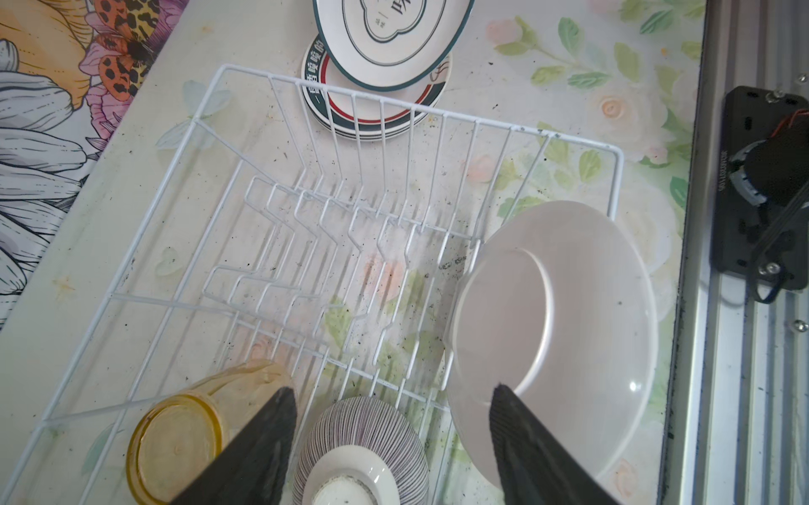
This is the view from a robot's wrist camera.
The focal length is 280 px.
**Measured from the gripper's fingertips, which is farther: the amber tumbler at (183, 432) or the white plate at (561, 333)? Format: JSON**
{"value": "amber tumbler"}

**Which object is closer to the gripper's fingertips in 3D space, the upturned ribbed bowl at (363, 432) or the dish rack at (333, 227)? Format: JSON**
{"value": "upturned ribbed bowl"}

